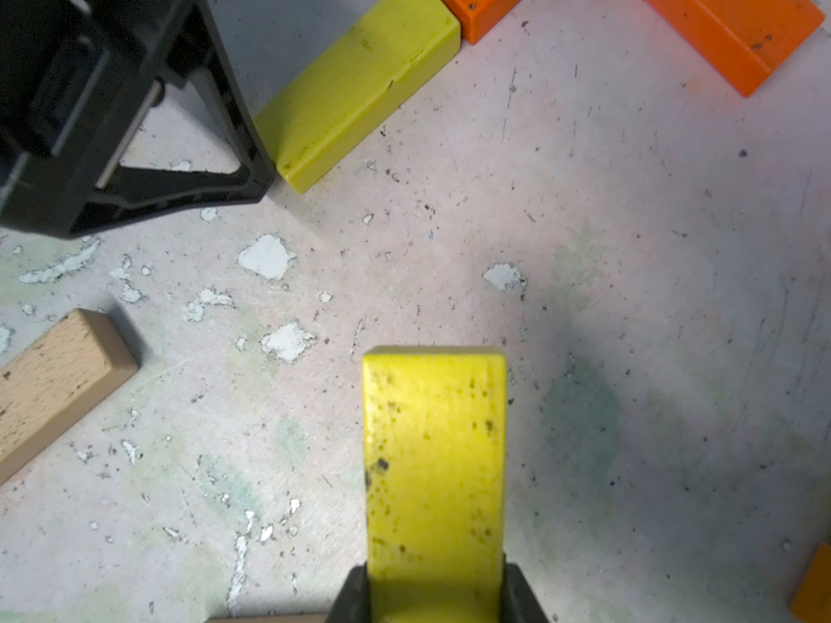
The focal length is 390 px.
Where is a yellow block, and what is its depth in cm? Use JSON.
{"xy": [433, 392], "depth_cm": 7.9}
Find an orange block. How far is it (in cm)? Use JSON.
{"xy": [744, 32], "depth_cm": 14.6}
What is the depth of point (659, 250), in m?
0.158
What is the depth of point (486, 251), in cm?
16.4
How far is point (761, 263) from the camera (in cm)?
15.5
